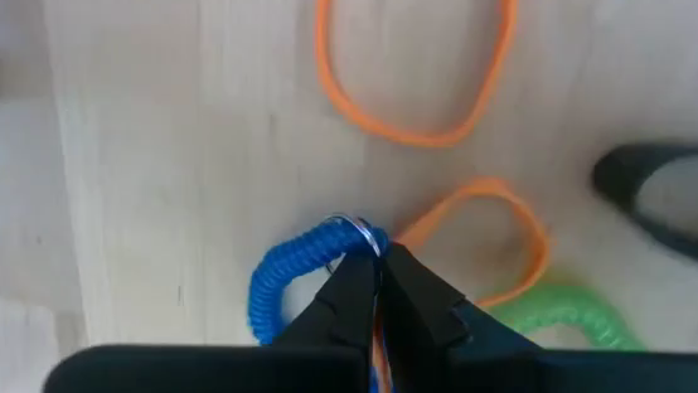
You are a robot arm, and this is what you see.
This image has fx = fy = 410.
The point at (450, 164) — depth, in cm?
roughly 10.6 centimeters

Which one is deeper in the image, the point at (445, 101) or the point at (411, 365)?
the point at (445, 101)

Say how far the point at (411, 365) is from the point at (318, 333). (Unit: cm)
roughly 2.3 centimeters

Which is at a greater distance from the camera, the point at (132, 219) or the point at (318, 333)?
the point at (132, 219)

